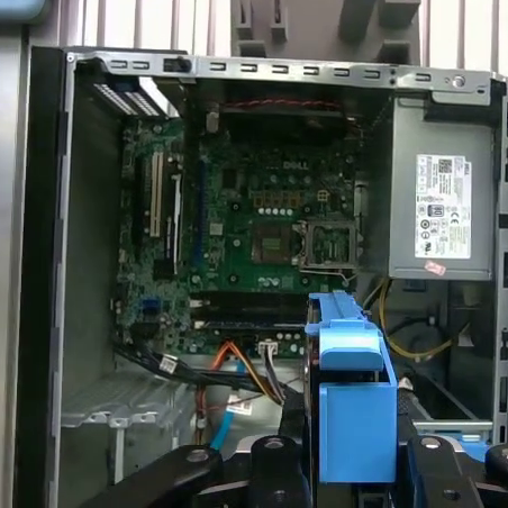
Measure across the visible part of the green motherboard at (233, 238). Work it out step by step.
Physical span ~ 24.2 cm
Endpoints: (121, 234), (357, 243)
Span in pixels = sqrt((357 - 121)**2 + (243 - 234)**2) = 236 px
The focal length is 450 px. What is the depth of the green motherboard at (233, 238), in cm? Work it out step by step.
Depth = focal length * physical span / span in pixels = 450 * 24.2 / 236 = 46.1 cm
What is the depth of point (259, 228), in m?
0.466
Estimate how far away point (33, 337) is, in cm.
30.2
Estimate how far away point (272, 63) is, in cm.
31.4
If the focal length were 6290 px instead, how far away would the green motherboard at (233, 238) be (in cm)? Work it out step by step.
Depth = focal length * physical span / span in pixels = 6290 * 24.2 / 236 = 645.0 cm
